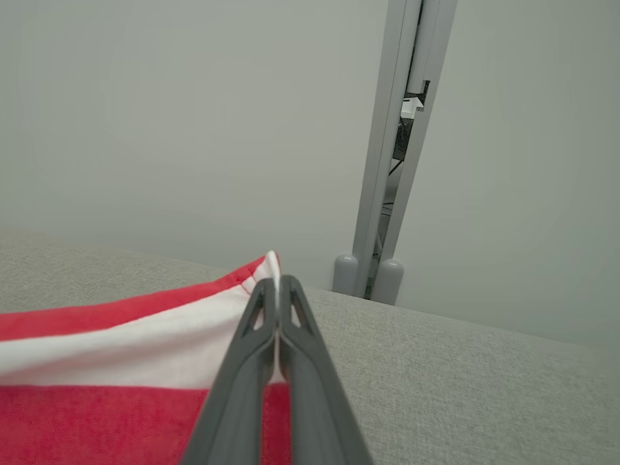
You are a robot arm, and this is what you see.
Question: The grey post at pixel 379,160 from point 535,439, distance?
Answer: 35.7 centimeters.

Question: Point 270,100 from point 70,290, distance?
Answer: 34.9 centimeters.

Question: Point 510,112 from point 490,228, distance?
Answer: 15.4 centimeters.

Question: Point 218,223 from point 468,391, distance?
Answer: 49.7 centimeters.

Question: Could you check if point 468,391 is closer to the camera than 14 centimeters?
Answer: No.

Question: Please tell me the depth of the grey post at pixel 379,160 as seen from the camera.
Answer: 46.2 centimeters.

